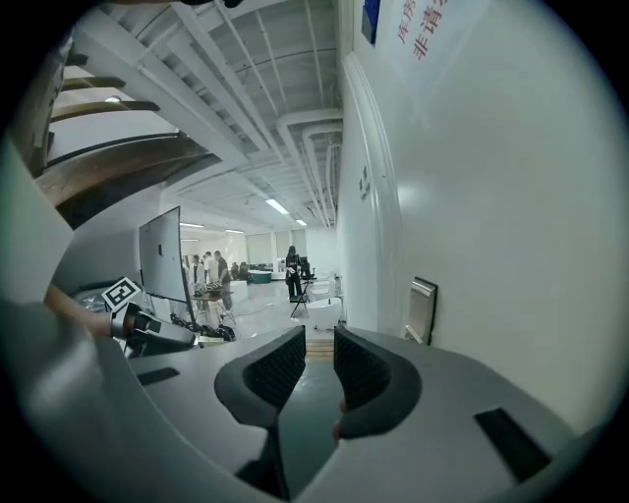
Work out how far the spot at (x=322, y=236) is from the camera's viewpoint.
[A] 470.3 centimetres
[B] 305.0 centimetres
A
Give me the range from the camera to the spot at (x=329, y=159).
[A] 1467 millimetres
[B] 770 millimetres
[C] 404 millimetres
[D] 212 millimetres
A
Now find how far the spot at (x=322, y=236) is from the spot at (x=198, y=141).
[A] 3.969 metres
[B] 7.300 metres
A
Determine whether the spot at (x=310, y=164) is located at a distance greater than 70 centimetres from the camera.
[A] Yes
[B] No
A
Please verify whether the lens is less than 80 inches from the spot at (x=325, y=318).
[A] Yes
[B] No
B
